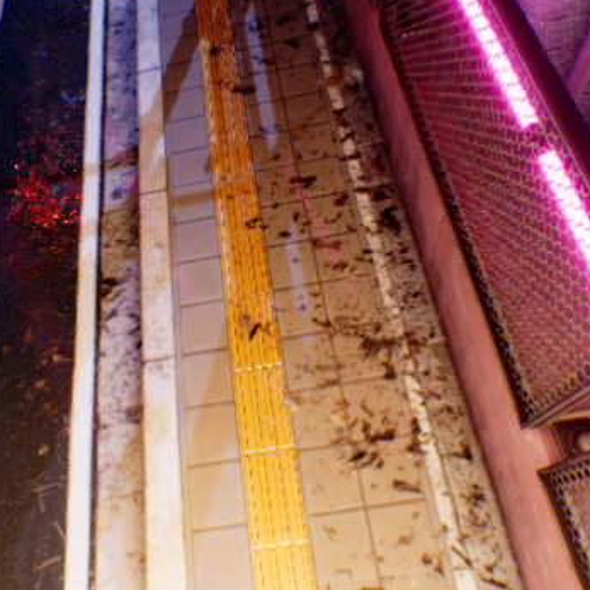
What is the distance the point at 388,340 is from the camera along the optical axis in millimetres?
3608

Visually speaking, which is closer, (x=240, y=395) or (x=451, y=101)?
(x=451, y=101)

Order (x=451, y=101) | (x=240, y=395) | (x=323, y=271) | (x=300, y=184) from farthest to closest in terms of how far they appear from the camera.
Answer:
(x=300, y=184) > (x=323, y=271) > (x=240, y=395) > (x=451, y=101)

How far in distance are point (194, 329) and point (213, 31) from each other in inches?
116

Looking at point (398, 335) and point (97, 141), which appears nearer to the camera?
point (398, 335)

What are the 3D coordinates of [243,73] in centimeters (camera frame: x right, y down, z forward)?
(-46, -198, 461)

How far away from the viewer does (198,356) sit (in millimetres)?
3679

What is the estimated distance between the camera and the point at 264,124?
14.3 ft

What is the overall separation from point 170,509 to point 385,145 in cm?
289

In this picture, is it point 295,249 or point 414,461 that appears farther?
point 295,249

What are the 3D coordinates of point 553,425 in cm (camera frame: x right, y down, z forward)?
(101, 50, 234)

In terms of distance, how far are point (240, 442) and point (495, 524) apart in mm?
1448

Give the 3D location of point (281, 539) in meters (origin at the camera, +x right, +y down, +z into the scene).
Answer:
(-0.09, 1.34, 3.24)

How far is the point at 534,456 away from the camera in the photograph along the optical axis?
2.41 m

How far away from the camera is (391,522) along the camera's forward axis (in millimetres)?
3232

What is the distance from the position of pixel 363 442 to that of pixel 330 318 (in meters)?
0.79

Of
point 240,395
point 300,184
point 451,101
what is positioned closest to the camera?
point 451,101

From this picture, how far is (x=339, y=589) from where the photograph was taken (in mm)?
3139

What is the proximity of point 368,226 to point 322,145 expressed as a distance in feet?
2.69

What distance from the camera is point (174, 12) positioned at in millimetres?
5014

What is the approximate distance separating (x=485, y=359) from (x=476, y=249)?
1.93 ft

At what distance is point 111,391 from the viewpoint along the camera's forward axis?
151 inches

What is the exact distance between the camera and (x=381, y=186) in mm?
4014
